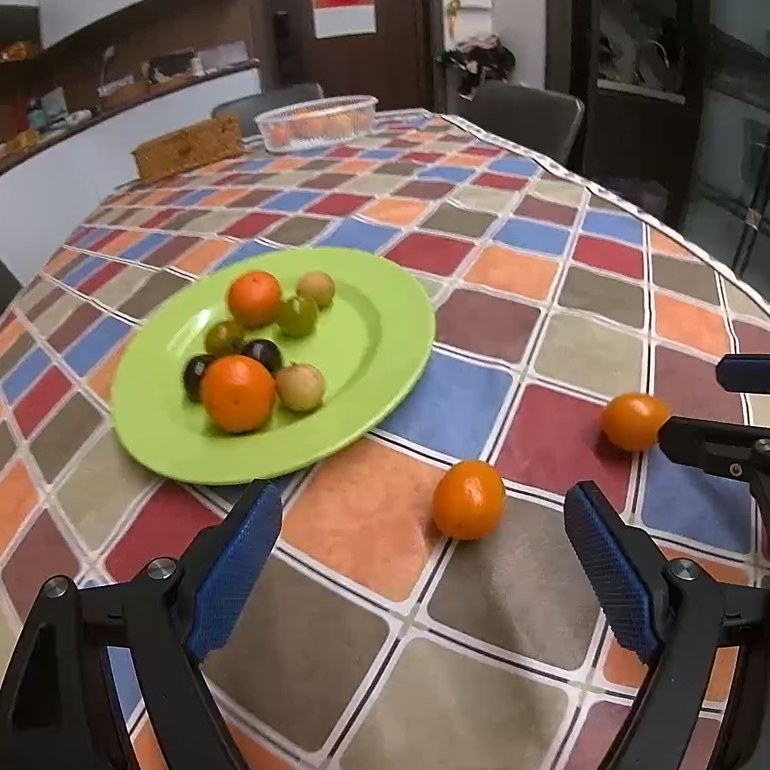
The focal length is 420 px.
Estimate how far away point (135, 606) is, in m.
0.058
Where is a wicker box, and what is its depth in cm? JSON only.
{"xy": [208, 142], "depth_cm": 71.0}
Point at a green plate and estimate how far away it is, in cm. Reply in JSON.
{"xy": [369, 343], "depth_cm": 25.5}
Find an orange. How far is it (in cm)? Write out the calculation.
Position in the image: (470, 495)
Edges: (433, 497), (504, 502)
Span in pixels = √((504 - 433)² + (502 - 497)²) = 71 px
Actual span ≈ 2.9 cm
Distance from the camera = focal length × actual span / span in pixels = 420 × 2.9 / 71 = 17.2 cm
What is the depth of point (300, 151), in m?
0.695
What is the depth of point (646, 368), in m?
0.239
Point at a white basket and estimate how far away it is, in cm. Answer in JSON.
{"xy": [324, 121], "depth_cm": 65.6}
